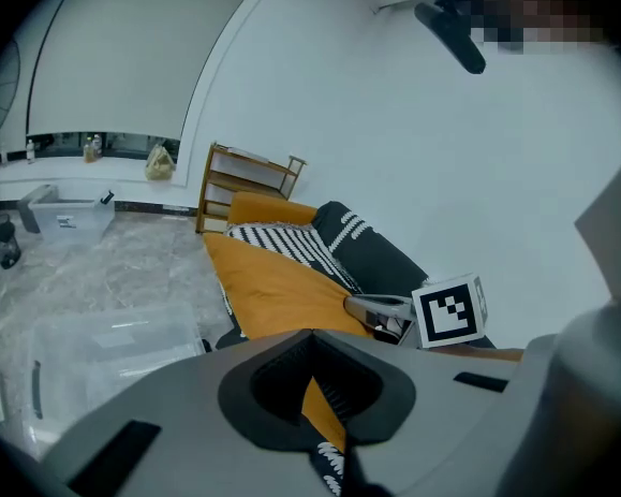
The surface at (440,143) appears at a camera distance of 59.5cm.
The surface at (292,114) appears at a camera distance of 114.5cm.
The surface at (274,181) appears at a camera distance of 147.3cm.
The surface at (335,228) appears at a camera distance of 101.1cm.
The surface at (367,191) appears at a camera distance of 93.8cm.
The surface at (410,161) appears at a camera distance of 72.7cm.
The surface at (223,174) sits 118.8cm from the camera.
